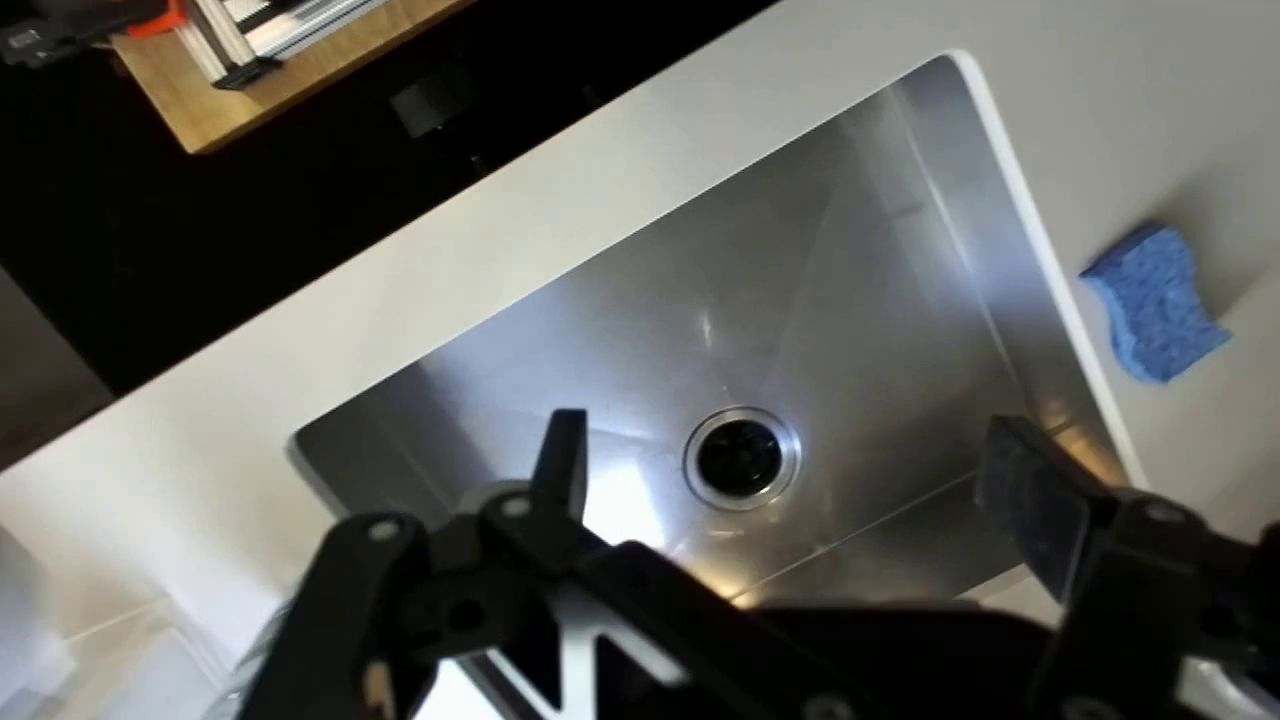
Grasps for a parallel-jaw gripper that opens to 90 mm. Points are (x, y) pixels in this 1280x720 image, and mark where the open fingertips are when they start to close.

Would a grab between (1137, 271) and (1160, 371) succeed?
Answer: No

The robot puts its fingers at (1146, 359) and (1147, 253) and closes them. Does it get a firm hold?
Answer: No

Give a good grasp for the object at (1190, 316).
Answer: [[1094, 339], [1199, 272]]

